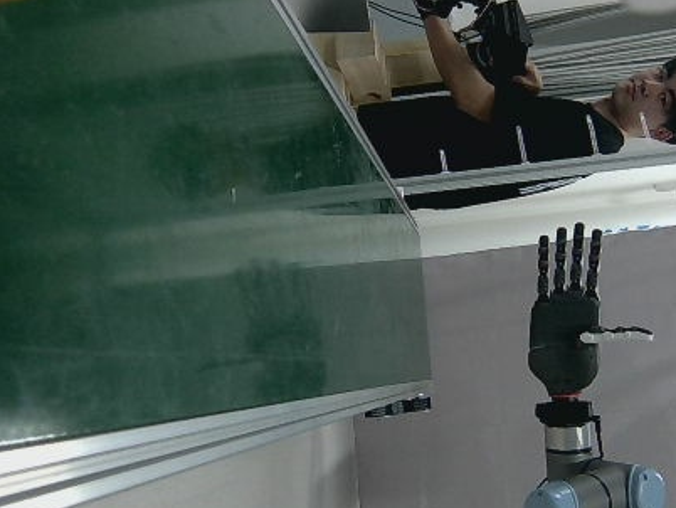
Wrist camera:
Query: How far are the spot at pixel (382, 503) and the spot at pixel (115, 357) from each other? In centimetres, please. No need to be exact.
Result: 145
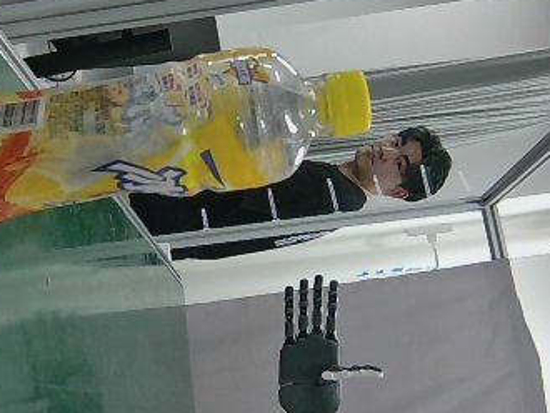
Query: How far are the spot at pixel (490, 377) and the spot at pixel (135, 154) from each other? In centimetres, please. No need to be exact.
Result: 160
